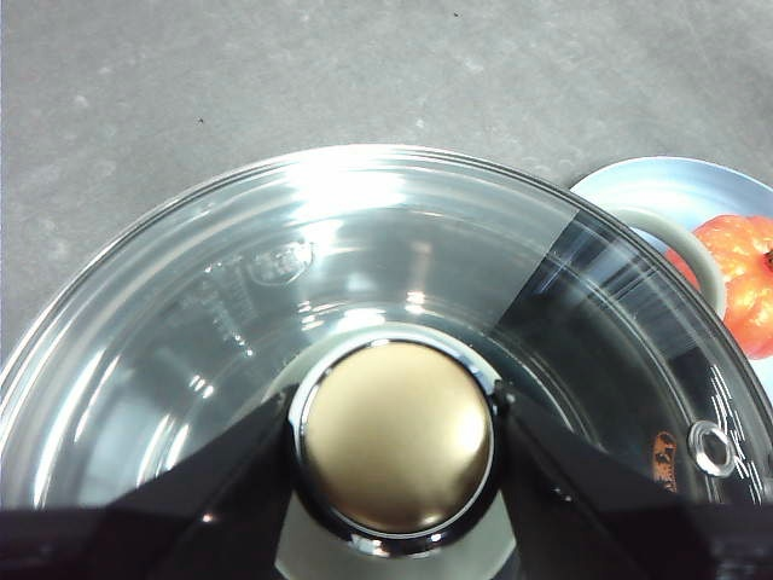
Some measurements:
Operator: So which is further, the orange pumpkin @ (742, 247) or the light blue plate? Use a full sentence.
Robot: Comparing the orange pumpkin @ (742, 247) with the light blue plate, the object at greater depth is the light blue plate.
